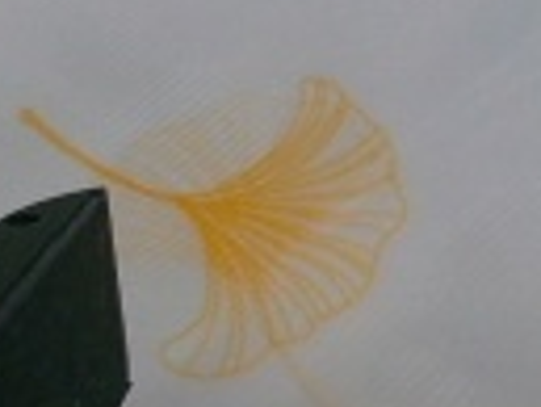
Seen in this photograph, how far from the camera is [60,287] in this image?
0.085 meters

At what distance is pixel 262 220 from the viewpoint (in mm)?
139

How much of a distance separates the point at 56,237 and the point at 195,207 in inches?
2.11

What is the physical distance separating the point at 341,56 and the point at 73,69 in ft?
0.146

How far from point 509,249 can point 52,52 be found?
80 mm

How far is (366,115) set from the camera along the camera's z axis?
0.499ft

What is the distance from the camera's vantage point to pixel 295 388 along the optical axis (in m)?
0.125

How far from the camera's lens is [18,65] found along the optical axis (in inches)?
5.98

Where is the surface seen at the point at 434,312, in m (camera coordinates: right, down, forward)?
(0.024, 0.016, 0.133)

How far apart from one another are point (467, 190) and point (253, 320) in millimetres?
42

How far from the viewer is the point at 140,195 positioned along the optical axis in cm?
14.0

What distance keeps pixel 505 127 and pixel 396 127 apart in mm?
19

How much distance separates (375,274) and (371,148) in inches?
0.92

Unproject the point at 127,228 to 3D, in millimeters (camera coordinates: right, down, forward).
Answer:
(-21, 4, 137)

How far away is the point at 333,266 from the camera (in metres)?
0.136

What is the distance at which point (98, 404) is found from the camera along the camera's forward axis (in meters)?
0.092

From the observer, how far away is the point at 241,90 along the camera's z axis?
15.3cm

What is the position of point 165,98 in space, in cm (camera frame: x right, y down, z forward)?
(-1.6, -1.7, 15.1)
